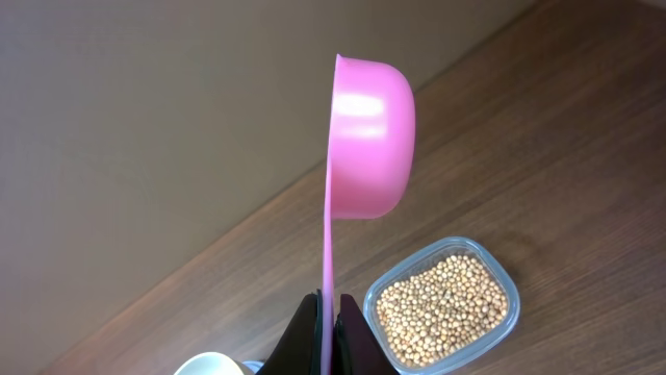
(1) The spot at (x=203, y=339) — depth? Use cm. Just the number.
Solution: 59.6
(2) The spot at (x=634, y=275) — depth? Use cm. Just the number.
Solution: 35.1
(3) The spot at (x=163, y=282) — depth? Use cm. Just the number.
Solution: 72.2
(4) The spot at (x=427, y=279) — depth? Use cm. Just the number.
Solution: 40.8
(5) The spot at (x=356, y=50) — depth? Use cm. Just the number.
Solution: 52.3
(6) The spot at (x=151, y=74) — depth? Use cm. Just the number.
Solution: 43.5
